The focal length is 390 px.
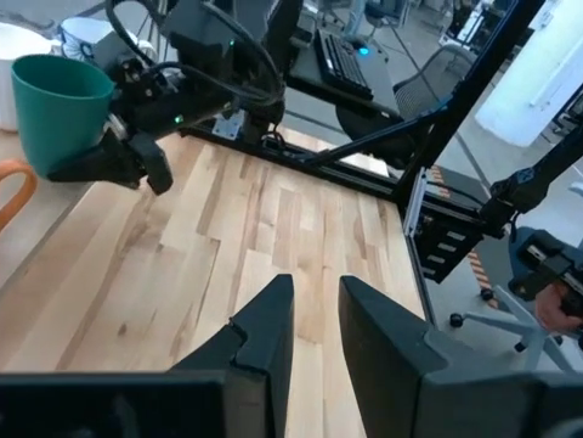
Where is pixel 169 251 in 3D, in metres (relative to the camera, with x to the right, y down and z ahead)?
(-0.181, 0.048, 0.577)

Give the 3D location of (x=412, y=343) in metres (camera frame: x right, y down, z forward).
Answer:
(0.021, 0.021, 0.067)

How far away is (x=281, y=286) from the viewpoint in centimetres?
9.6

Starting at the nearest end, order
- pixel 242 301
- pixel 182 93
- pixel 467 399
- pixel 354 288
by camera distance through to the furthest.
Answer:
pixel 467 399
pixel 354 288
pixel 182 93
pixel 242 301

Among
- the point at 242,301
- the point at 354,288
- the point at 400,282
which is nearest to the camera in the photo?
the point at 354,288

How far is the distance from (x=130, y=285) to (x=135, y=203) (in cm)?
16.2

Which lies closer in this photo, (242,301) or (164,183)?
(164,183)

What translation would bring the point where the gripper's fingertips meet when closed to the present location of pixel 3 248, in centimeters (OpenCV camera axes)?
(-25.3, 0.5, 21.5)

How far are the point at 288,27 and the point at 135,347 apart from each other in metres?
0.545

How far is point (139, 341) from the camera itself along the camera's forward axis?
459 mm

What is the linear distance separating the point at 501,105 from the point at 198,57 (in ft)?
14.783

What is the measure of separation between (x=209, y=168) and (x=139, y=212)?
191 mm

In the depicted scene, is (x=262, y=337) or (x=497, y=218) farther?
(x=497, y=218)

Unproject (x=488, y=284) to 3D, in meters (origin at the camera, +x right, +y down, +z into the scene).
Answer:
(1.080, 0.357, 2.172)

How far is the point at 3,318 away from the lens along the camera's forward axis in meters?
0.423

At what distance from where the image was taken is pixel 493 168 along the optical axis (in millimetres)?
3591

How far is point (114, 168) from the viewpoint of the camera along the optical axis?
1.235ft

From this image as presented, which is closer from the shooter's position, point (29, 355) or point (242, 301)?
point (29, 355)

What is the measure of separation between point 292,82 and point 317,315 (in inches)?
30.93

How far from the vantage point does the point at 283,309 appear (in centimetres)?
8.2

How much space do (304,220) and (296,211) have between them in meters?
0.028

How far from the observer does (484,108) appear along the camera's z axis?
4.259 meters

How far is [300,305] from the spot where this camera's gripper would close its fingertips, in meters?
0.489

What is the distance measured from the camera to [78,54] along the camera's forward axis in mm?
430

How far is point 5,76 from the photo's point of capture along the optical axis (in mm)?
386

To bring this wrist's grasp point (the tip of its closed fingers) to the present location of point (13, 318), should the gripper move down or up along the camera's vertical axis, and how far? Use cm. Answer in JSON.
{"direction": "down", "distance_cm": 9.1}

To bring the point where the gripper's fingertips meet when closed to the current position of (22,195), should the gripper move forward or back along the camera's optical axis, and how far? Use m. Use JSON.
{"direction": "forward", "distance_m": 0.202}
